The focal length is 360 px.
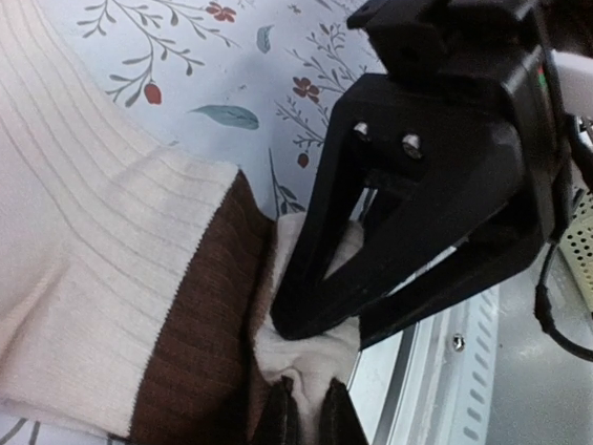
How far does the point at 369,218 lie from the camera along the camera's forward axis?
123mm

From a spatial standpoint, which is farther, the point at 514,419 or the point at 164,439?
the point at 514,419

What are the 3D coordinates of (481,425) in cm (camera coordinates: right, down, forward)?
(10.1, 11.3, 15.8)

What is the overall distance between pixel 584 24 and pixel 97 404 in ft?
0.626

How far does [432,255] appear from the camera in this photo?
0.081m

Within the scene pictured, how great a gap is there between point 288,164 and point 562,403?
33.4 centimetres

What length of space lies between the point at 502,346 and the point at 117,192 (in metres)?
0.234

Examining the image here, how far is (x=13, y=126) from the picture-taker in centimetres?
7.9

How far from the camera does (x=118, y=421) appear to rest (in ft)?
0.224

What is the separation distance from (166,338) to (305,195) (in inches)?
3.36

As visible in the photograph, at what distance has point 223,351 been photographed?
9.0cm

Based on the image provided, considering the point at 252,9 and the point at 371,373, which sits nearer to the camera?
the point at 371,373

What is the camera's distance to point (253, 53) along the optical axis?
0.545 feet

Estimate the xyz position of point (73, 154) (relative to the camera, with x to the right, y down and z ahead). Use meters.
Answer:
(-0.064, -0.019, 0.088)

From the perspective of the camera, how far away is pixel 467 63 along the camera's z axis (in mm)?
68

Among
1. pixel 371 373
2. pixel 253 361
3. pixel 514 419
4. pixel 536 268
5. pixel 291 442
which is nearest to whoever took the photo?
pixel 291 442

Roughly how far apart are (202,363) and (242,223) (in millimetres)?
45

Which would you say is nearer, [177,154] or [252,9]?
[177,154]

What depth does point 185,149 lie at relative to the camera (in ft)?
0.398

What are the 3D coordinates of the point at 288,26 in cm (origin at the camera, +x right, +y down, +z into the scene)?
(-0.6, -12.0, 19.7)

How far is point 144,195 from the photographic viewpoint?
0.096 meters

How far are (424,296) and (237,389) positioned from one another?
0.058 meters

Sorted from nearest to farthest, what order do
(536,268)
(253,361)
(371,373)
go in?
(253,361) < (371,373) < (536,268)
